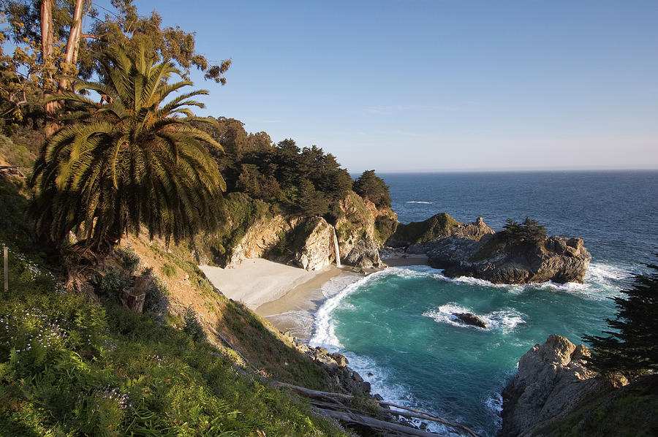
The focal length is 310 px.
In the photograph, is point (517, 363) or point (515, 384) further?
point (517, 363)

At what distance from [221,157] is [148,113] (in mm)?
42103

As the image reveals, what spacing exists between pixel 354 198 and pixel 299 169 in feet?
34.7

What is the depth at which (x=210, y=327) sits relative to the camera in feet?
45.3

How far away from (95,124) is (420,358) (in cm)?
2573

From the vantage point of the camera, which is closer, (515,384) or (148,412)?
(148,412)

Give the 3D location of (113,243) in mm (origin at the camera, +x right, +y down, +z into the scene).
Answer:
(-7016, 822, 10133)

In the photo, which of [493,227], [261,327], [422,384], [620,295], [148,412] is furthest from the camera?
[493,227]

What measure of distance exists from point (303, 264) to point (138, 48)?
3523 centimetres

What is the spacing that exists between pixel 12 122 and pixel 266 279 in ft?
100

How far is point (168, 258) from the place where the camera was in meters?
16.8

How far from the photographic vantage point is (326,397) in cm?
1116

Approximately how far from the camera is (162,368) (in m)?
5.73

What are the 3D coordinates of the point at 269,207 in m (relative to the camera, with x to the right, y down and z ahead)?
(-8.60, -1.64, 44.91)

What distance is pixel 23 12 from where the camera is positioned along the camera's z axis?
41.8 feet

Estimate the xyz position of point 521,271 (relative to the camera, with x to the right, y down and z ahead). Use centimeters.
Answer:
(2509, 690, 4050)

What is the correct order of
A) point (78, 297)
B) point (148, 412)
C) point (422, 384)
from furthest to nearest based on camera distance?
point (422, 384), point (78, 297), point (148, 412)

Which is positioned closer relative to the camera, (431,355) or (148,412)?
(148,412)

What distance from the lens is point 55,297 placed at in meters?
7.02

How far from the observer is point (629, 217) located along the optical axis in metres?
77.6

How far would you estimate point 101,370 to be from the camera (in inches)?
184

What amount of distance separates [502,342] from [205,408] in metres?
29.3

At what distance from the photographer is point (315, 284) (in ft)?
129
